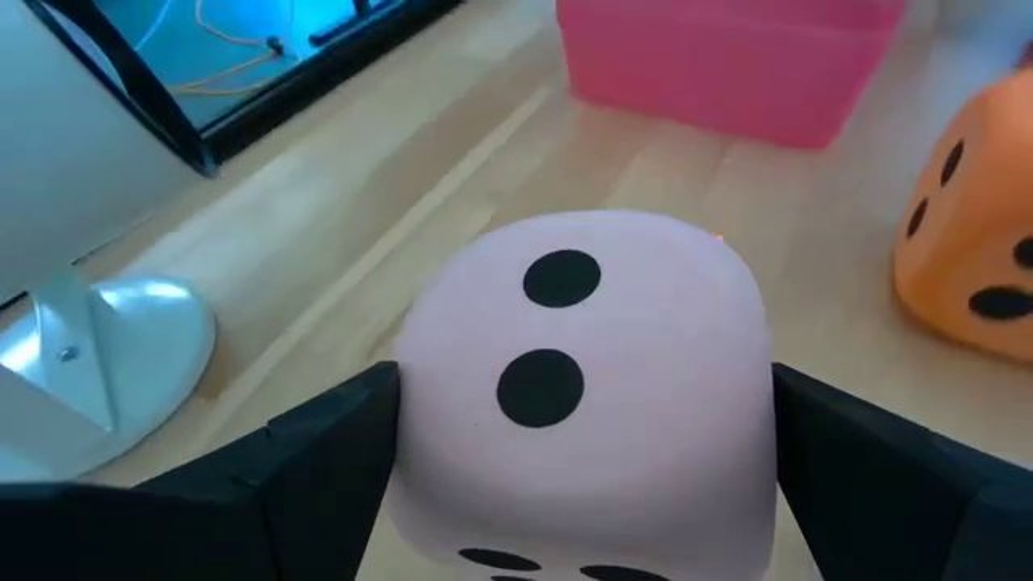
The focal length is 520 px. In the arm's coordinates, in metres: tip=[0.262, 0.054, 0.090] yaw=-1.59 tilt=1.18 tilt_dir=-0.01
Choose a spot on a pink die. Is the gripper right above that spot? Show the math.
Pink die: pixel (586, 465)
Where the gripper would land: (569, 386)
Error right in the image ≈ 0.001 m
Error up in the image ≈ -0.025 m
Image right, in the arm's axes = (cos(yaw), sin(yaw)) = (cos(-1.59), sin(-1.59)) = (-0.019, -1.000)
Image up, in the arm's axes = (-sin(yaw), cos(yaw)) = (1.000, -0.019)
Move = error right × image right + error up × image up = 0.001 × (-0.019, -1.000) + (-0.025) × (1.000, -0.019) = (-0.025, -0.001) m
Goal = tip + move = (0.262, 0.054) + (-0.025, -0.001) = (0.237, 0.053) m
Length of the move = √((-0.025)² + (-0.001)²) = 0.025 m
Lined up (within 0.02 m)? 0.025 ≥ 0.02, so no
